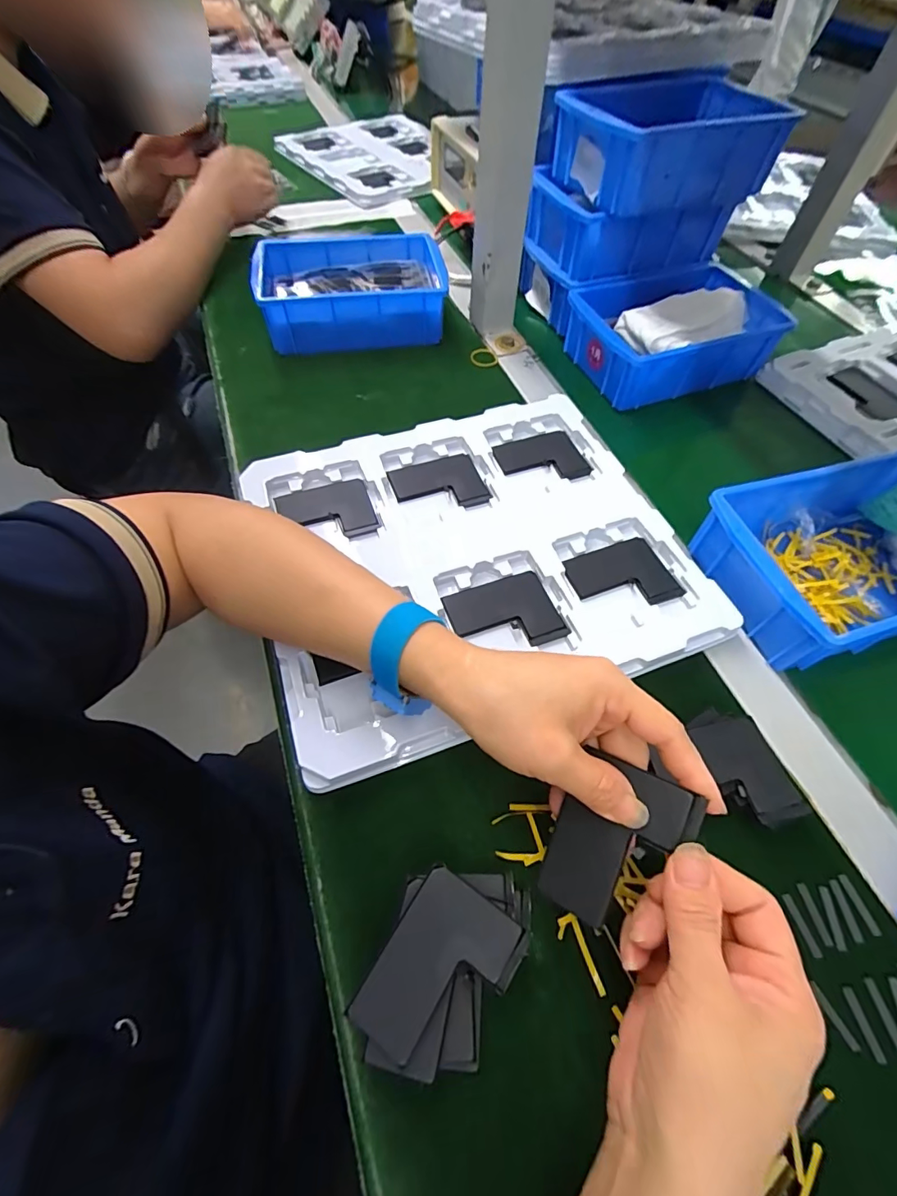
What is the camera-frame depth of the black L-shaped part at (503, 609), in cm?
35.6
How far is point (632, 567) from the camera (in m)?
0.372
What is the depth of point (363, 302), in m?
0.515
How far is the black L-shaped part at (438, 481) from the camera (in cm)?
42.1
